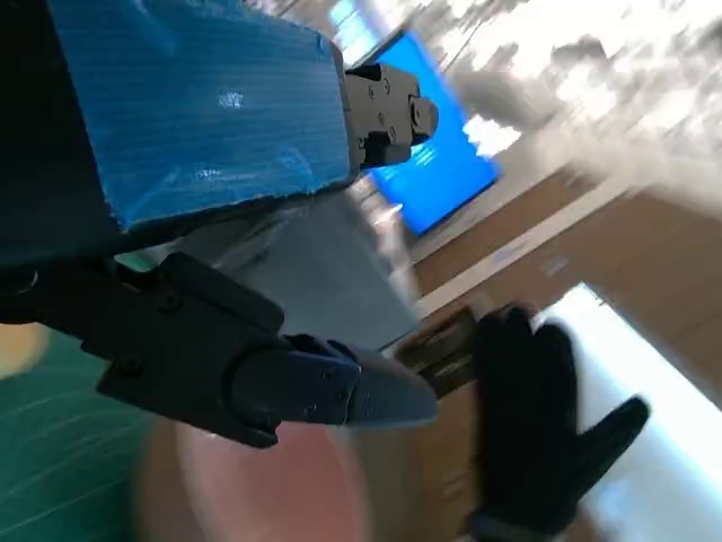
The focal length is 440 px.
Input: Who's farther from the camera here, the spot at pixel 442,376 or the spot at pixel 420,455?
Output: The spot at pixel 442,376 lies farther out.
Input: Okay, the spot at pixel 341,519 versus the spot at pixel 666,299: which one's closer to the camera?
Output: I'd say the spot at pixel 341,519.
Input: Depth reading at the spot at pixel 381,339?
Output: Looks like 1.26 meters.
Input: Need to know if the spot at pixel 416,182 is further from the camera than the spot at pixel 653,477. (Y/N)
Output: N
